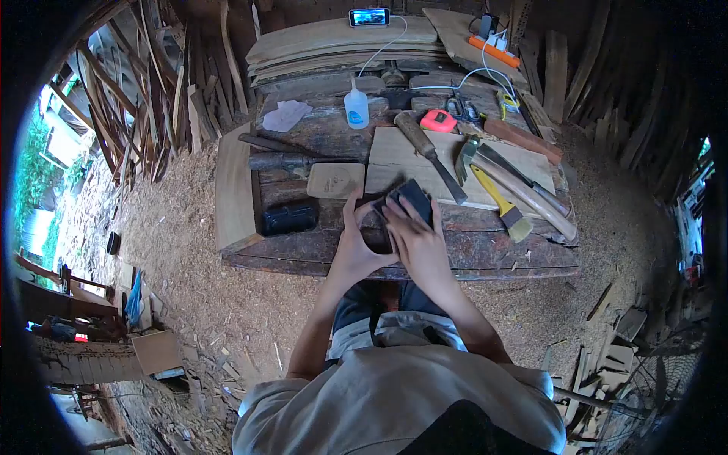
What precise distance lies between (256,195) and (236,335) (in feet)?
3.924

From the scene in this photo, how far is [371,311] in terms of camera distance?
588 mm

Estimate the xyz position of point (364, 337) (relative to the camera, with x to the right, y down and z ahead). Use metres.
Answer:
(-0.007, 0.256, 0.515)

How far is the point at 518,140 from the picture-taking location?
0.439 meters

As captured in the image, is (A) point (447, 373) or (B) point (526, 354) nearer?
(A) point (447, 373)

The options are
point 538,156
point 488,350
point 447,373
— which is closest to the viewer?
point 447,373

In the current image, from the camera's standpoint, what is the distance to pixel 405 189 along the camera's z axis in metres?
0.389

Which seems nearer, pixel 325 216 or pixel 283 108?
pixel 325 216

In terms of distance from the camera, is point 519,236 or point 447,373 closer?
point 447,373

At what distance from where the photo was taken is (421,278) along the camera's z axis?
321mm

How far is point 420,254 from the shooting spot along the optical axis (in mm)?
317

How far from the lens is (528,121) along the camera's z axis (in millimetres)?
479

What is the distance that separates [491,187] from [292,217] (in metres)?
0.386

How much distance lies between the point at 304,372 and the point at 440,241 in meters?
0.329

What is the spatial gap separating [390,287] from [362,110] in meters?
0.502

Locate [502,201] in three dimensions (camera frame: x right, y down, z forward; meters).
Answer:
(0.257, -0.056, 0.389)

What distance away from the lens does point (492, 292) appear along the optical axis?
118.4cm

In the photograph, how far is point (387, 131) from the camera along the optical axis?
1.518 feet

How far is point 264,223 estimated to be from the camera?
1.365ft

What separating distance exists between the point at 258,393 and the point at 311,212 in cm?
32.8

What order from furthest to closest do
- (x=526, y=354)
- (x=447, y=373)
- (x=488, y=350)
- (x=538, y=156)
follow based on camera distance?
(x=526, y=354), (x=538, y=156), (x=488, y=350), (x=447, y=373)

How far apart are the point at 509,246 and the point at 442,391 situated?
0.297 m

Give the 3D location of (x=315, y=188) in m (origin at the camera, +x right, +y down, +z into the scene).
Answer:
(-0.094, -0.076, 0.405)
